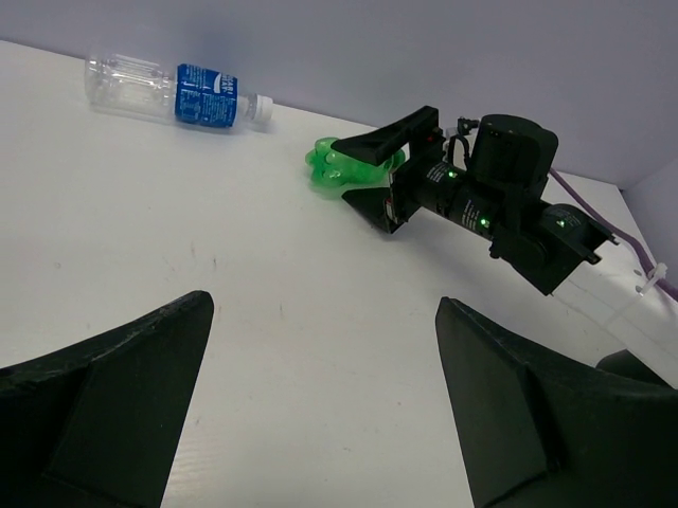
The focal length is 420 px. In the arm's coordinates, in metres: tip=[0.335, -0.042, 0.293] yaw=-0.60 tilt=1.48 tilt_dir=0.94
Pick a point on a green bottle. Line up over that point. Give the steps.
Green bottle: at (331, 170)
Where the gripper would land: (214, 437)
Error right in the image ~ 0.083 m
Error up in the image ~ 0.311 m
Image right, in the arm's axes = (cos(yaw), sin(yaw)) = (cos(-0.60), sin(-0.60)) = (0.825, -0.565)
Image up, in the arm's axes = (-sin(yaw), cos(yaw)) = (0.565, 0.825)
Move = error right * image right + error up * image up = 0.083 * (0.825, -0.565) + 0.311 * (0.565, 0.825) = (0.244, 0.210) m
Target = tip + move = (0.335, -0.042) + (0.244, 0.210) = (0.579, 0.168) m
Distance to move = sqrt(0.244**2 + 0.210**2) = 0.322 m
Lined up already (within 0.02 m)? 0.322 >= 0.02, so no
